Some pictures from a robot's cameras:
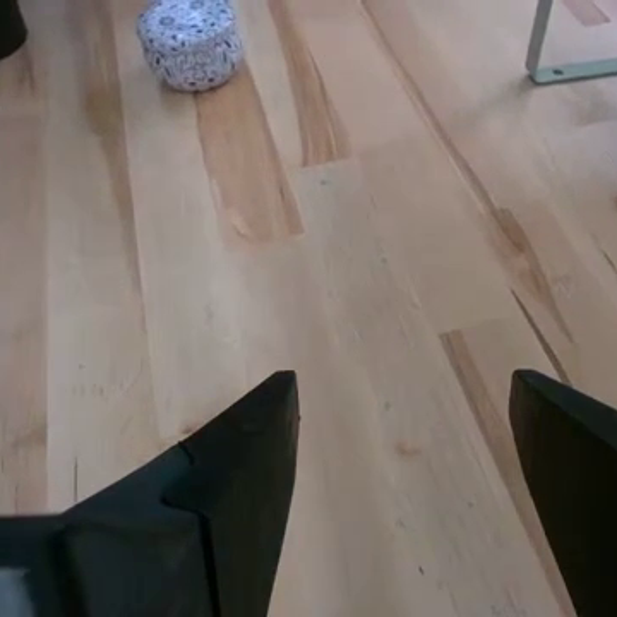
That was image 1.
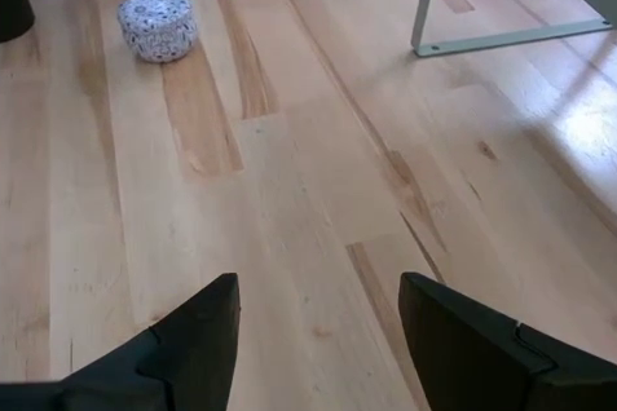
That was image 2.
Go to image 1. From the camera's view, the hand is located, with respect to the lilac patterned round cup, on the right.
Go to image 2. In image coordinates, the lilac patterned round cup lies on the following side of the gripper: left.
